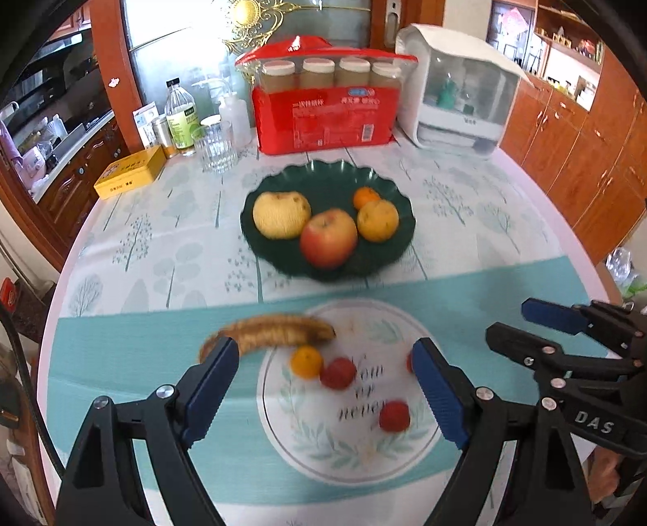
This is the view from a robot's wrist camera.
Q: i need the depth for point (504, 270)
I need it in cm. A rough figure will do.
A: approximately 31 centimetres
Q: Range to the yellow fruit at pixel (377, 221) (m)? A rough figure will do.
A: approximately 0.30 metres
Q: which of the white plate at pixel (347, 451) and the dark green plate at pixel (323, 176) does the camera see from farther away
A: the dark green plate
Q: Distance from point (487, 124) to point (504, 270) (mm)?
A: approximately 348 millimetres
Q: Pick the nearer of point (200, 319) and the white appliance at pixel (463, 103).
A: point (200, 319)
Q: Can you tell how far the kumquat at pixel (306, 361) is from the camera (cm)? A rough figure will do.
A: approximately 21 centimetres
